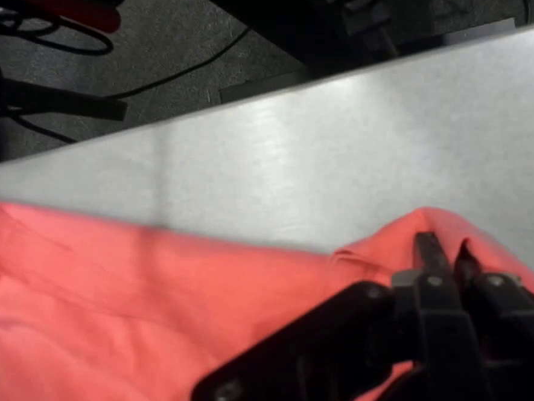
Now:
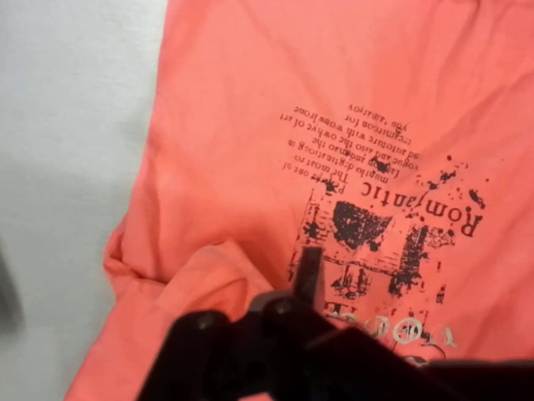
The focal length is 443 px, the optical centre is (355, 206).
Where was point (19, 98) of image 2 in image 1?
out of view
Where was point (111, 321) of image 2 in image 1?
out of view
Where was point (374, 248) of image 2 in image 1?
out of view
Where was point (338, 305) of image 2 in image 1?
out of view
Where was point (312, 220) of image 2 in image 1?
out of view
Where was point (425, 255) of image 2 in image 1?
out of view
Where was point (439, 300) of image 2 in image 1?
out of view
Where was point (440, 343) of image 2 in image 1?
out of view
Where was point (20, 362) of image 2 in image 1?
out of view
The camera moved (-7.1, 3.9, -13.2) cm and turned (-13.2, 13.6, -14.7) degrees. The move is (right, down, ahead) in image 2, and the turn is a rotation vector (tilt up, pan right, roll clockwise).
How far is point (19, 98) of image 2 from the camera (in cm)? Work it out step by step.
Match in image 1: out of view, so can't triangulate
Estimated depth ≈ 35.2 cm
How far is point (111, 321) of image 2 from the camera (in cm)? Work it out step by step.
Match in image 1: out of view, so can't triangulate
Estimated depth ≈ 38.5 cm
